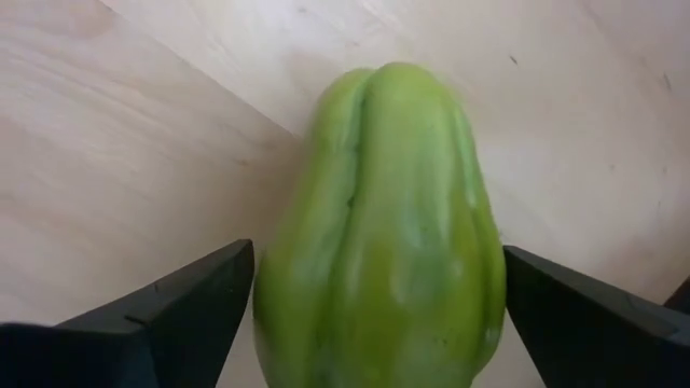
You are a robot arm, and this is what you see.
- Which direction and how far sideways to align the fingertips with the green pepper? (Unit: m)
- left by 0.003 m
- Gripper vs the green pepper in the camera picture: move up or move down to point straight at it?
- up
